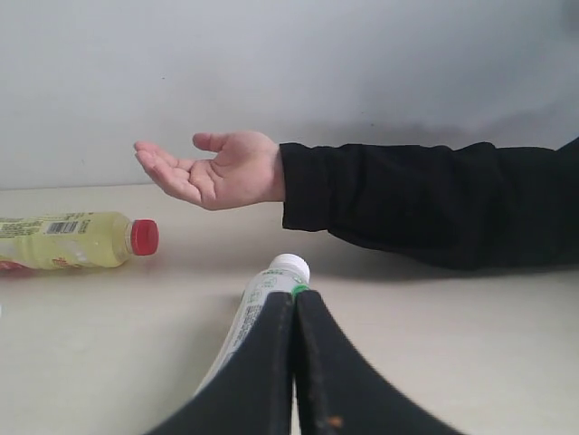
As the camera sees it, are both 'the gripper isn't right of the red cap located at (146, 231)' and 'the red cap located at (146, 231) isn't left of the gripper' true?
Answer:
no
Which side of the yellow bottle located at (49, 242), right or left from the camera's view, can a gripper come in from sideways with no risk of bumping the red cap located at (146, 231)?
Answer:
left
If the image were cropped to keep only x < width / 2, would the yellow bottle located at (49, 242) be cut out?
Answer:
no
